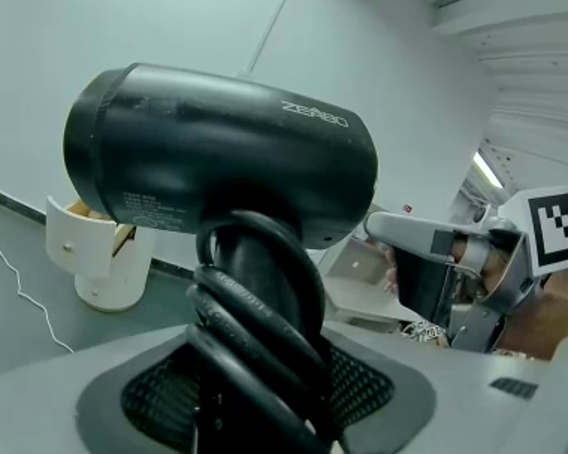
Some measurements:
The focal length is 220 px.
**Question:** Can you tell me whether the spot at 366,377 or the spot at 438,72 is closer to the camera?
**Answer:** spot at 366,377

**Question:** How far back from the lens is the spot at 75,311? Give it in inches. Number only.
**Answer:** 30.9

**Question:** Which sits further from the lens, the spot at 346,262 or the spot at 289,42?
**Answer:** spot at 346,262

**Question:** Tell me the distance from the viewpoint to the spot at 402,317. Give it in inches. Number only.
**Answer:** 59.5

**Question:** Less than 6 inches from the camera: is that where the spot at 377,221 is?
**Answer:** no

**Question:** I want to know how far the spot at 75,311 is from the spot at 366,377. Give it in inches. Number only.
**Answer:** 51.0

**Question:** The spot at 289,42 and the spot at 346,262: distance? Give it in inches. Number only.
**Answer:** 57.4

